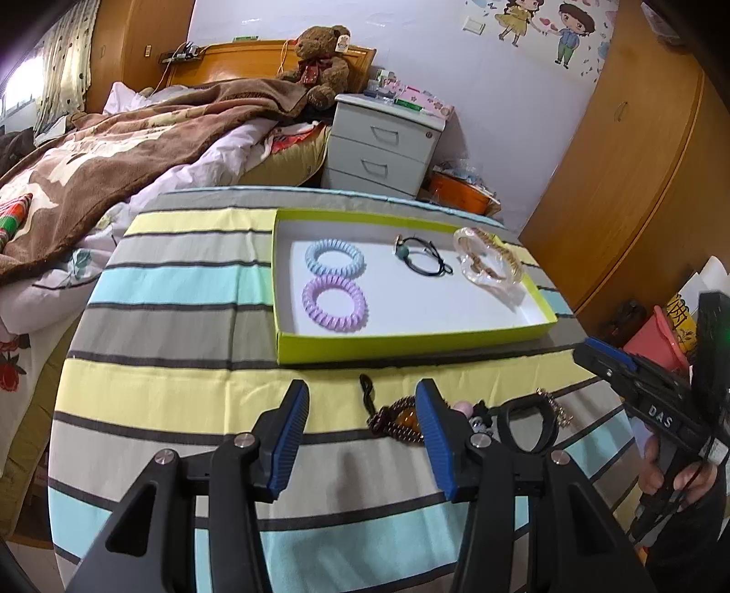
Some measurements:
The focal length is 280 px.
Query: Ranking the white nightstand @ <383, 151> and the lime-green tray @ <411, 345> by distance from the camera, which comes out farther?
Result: The white nightstand.
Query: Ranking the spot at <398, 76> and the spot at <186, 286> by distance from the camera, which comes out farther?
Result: The spot at <398, 76>.
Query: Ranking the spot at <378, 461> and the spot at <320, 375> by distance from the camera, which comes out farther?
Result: The spot at <320, 375>.
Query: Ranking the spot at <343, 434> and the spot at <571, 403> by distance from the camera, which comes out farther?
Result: The spot at <571, 403>.
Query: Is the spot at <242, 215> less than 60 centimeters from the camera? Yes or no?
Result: Yes.
